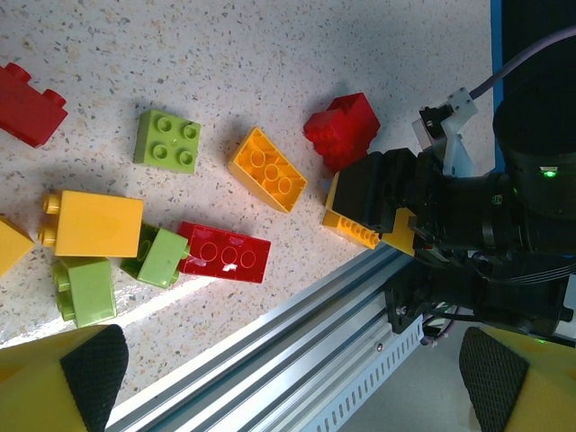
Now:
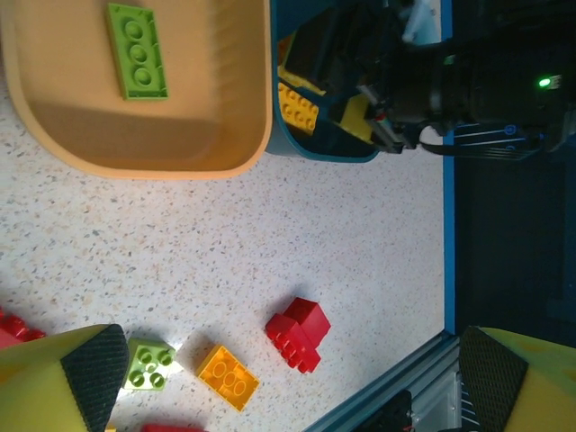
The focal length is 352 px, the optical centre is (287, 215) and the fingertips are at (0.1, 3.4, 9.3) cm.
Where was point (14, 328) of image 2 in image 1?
out of view
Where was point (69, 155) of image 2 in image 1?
out of view
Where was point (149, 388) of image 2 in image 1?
[176, 166]
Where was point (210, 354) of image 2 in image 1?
[243, 141]
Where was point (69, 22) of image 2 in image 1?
out of view
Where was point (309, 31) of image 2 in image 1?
out of view
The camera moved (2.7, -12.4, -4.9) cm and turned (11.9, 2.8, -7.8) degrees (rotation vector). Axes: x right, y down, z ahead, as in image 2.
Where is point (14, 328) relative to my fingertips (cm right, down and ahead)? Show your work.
Same point in image 1: out of view, so can't triangulate
Estimated depth ≈ 20.0 cm
Right of the camera ≈ -15.8 cm
Down from the camera ≈ 6.5 cm
Offset = (right, down, depth) - fingertips = (-15.8, 6.5, 20.0) - (0.1, 3.4, 9.3) = (-15.9, 3.1, 10.7) cm
Between the fingers? no
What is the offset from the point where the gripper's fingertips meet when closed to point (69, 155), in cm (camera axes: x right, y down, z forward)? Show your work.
Same point in image 1: out of view, so can't triangulate
Estimated depth ≈ 18.1 cm
Right of the camera ≈ -11.4 cm
Down from the camera ≈ -3.1 cm
Offset = (right, down, depth) - fingertips = (-11.4, -3.1, 18.1) - (0.1, 3.4, 9.3) = (-11.5, -6.5, 8.8) cm
Between the fingers? no
